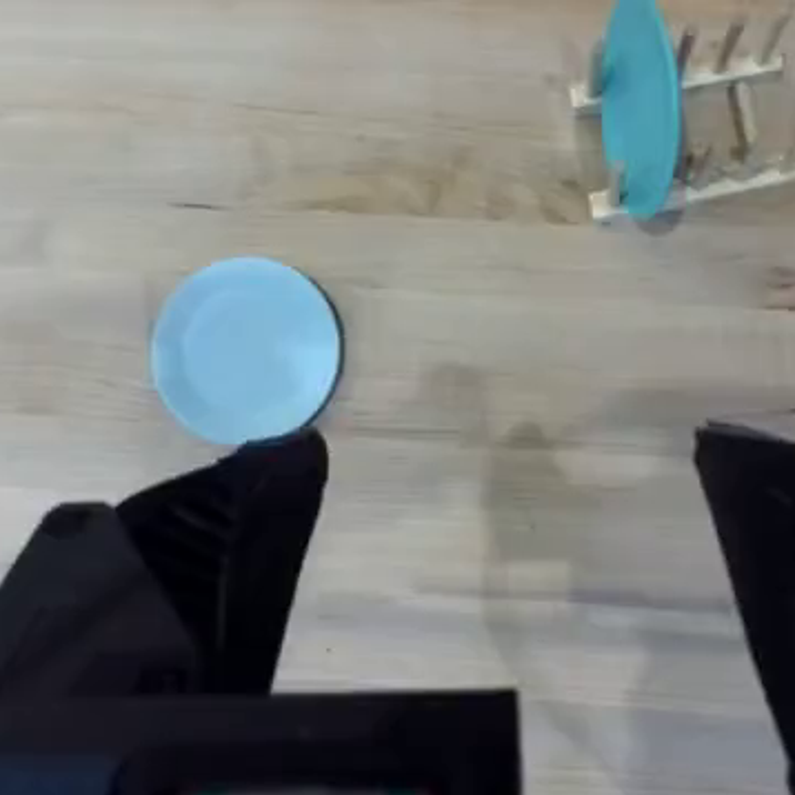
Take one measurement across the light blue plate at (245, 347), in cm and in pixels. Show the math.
Physical size ≈ 11.9 cm
Edge pixels: (149, 351), (343, 351)
Apparent size = 343 − 149 = 194 px
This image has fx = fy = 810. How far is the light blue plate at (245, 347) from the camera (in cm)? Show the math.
Distance = focal length × physical size / apparent size = 810 × 11.9 / 194 = 49.7 cm
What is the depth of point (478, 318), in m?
0.490
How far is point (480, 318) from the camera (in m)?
0.490
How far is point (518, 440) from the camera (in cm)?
48.3
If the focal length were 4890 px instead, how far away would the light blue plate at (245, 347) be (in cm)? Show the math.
Distance = focal length × physical size / apparent size = 4890 × 11.9 / 194 = 300.0 cm
